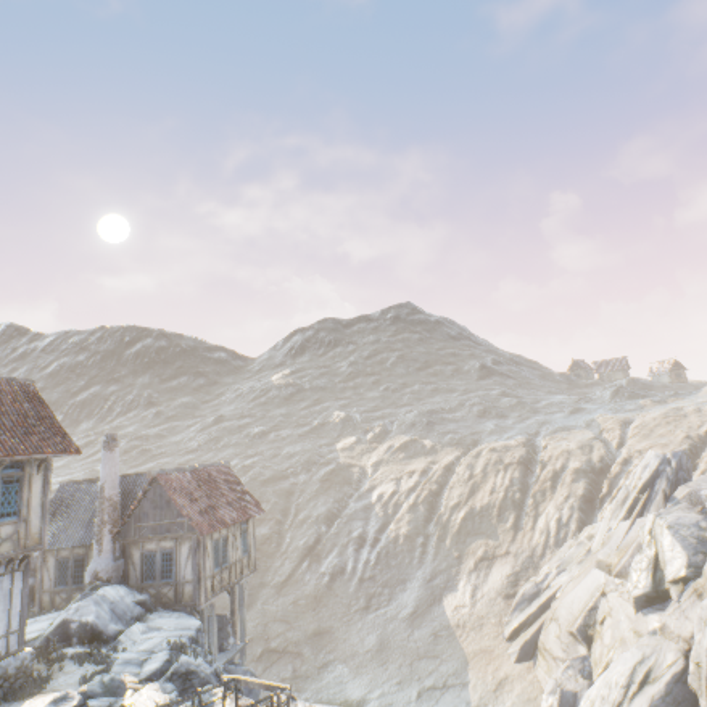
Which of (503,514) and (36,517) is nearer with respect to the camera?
(36,517)

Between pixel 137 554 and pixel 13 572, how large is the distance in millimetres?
8404

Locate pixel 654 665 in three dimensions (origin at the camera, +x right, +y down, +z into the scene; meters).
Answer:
(13.49, 13.71, 24.34)

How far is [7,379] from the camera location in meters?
20.2

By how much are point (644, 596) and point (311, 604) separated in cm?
2764

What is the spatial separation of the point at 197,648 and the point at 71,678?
3.89 metres

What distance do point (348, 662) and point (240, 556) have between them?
1619cm

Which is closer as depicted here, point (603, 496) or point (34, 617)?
point (34, 617)

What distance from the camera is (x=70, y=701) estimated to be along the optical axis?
1503 cm

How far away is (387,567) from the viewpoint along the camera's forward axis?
1924 inches

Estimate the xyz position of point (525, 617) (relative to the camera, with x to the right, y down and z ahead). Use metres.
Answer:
(11.95, 17.83, 37.46)

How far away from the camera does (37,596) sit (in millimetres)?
27846

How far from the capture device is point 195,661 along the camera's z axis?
18032mm

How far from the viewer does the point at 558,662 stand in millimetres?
31955

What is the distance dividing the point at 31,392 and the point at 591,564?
33829 millimetres

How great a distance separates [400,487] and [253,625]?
22.7 metres

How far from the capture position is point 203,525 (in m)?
25.8

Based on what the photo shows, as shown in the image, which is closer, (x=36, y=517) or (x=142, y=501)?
(x=36, y=517)

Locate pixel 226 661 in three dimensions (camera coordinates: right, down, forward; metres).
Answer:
(-6.02, 14.54, 27.07)

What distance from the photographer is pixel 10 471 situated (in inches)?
702

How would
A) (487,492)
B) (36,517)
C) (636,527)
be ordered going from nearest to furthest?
(36,517) → (636,527) → (487,492)

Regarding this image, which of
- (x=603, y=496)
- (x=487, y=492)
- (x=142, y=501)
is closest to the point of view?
(x=142, y=501)

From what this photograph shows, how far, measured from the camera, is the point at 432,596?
146ft
